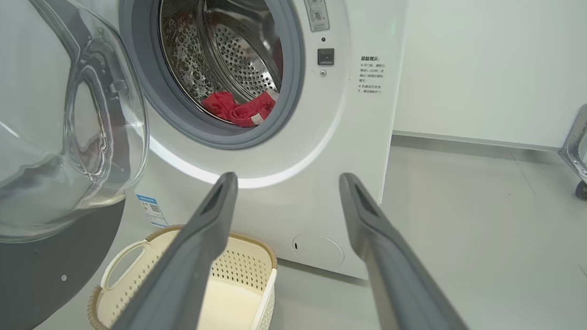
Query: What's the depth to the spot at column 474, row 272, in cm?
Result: Estimated at 53.9cm.
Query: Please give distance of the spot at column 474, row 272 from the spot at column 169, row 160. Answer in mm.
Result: Approximately 667mm.
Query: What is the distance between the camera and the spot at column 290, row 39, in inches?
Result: Roughly 13.1in from the viewpoint.
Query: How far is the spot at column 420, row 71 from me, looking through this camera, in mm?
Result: Around 822mm.
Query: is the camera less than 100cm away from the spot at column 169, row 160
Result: yes
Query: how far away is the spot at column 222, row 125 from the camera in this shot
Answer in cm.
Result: I'd estimate 50.4cm.
